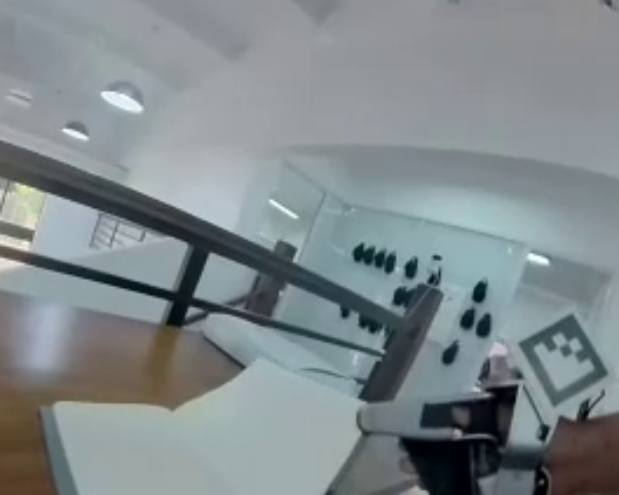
(1) How far is the point at column 123, row 287 from me, looking through this camera?
Solution: about 85 cm
(2) Say which is more distant from the camera: the point at column 322, row 310 or the point at column 92, row 146.
Solution: the point at column 92, row 146
(3) The point at column 219, row 41 vs the point at column 151, row 374: is the first one nearer the camera? Yes or no?
Solution: no
(4) The point at column 493, row 256 is how far from the camera?
Solution: about 395 cm
(5) Estimate the distance from the camera to the point at column 38, row 285.
Solution: about 169 cm
